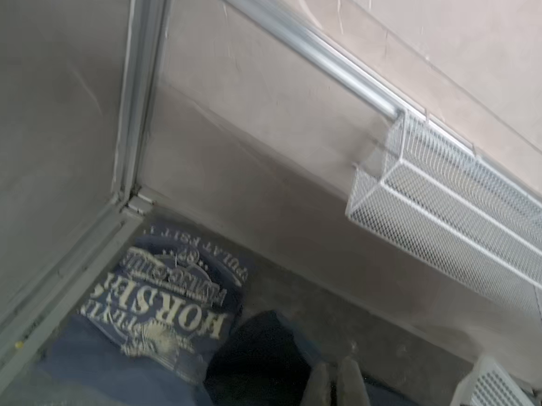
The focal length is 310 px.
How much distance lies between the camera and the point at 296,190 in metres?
0.590

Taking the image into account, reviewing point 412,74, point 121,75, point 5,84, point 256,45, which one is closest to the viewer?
point 5,84

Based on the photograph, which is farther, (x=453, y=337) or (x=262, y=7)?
(x=453, y=337)

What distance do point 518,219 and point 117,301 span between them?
0.639 metres

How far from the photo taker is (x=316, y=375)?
83mm

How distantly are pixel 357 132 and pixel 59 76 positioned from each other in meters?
0.370

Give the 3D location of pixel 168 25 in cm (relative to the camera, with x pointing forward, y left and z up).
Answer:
(47.8, 13.5, 22.9)

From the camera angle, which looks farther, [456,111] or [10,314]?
[10,314]

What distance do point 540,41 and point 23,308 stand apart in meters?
0.769

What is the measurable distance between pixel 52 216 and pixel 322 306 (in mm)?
489

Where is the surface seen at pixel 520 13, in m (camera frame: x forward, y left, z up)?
(0.315, -0.286, 0.206)

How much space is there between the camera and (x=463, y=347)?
0.725 m

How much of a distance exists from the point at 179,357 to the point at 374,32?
520mm

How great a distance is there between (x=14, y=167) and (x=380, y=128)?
0.451 meters

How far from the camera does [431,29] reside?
1.182 feet

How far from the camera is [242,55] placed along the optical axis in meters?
0.468

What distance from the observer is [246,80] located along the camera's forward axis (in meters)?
0.490

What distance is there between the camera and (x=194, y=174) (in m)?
0.641

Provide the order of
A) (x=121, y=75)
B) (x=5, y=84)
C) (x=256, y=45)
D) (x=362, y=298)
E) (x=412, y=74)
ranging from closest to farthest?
(x=5, y=84) → (x=412, y=74) → (x=256, y=45) → (x=121, y=75) → (x=362, y=298)

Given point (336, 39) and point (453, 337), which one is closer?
point (336, 39)

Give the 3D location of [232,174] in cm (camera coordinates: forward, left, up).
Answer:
(61.2, 6.4, 4.9)

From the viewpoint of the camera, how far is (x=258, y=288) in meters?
0.655

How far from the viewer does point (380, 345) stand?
67.0 cm
